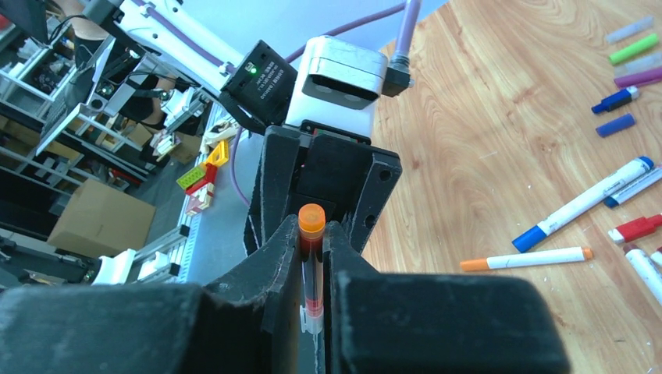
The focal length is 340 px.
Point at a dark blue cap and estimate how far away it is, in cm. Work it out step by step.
Position in the image: (534, 235)
Endpoints: (516, 248), (542, 230)
Size in the image = √((542 − 516)² + (248 − 230)²) = 32 px
Actual size ≈ 3.1 cm
Depth = focal length × actual size / size in the image = 340 × 3.1 / 32 = 32.9 cm
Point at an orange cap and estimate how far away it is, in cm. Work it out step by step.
Position in the image: (311, 212)
Endpoints: (311, 203), (311, 233)
Size in the image = 233 − 203 = 30 px
Actual size ≈ 1.1 cm
Depth = focal length × actual size / size in the image = 340 × 1.1 / 30 = 12.5 cm
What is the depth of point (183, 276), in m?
0.793
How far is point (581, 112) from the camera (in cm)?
38.4
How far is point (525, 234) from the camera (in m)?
0.348
